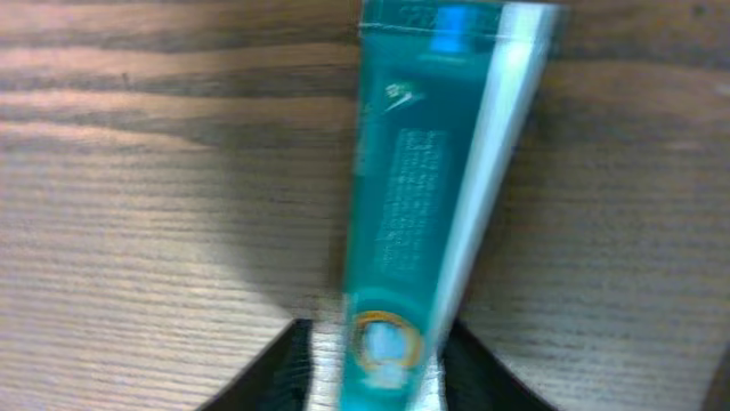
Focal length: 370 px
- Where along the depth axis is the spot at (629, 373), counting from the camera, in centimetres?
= 9.0
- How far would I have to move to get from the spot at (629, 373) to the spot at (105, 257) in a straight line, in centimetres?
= 14.1
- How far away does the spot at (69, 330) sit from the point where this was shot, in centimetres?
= 11.5
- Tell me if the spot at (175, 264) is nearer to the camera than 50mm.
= no
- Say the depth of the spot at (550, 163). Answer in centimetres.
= 7.6
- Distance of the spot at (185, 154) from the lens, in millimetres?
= 88
